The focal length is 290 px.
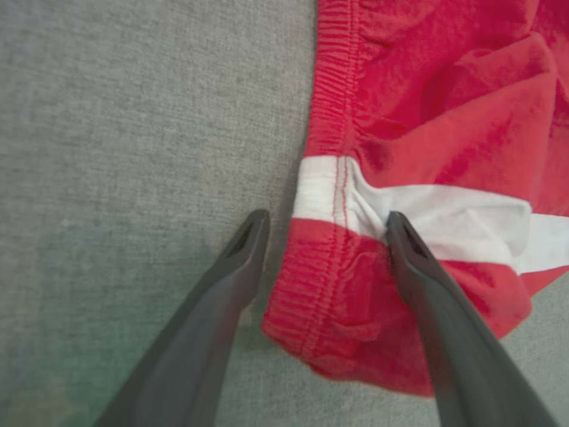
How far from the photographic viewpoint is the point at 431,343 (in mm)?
67

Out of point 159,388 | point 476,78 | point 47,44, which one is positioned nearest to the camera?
point 159,388

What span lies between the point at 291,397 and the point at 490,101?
134mm

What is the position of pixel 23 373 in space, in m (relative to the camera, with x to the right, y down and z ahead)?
(-0.064, 0.039, 0.075)

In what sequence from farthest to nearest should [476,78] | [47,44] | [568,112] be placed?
[568,112] > [476,78] > [47,44]

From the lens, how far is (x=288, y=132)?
107mm

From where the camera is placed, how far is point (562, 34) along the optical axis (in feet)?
0.42

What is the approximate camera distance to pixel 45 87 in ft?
0.27

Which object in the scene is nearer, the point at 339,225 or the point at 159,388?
the point at 159,388

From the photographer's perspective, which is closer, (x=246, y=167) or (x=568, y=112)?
(x=246, y=167)

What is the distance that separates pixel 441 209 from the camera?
10.0cm

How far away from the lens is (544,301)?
0.574ft

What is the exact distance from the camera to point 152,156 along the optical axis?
89 millimetres

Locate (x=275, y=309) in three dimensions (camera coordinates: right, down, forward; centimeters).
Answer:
(-0.3, 3.0, 9.3)

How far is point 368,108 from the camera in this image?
11.4cm

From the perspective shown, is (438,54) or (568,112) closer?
(438,54)

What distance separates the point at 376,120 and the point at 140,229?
93mm

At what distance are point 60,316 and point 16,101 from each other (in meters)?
0.06

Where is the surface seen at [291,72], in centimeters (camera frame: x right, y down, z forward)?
(0.3, -5.5, 11.1)

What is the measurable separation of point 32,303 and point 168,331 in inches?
1.55

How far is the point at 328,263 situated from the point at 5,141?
9.2 centimetres

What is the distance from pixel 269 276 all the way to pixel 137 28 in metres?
0.09

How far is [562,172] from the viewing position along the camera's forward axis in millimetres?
155
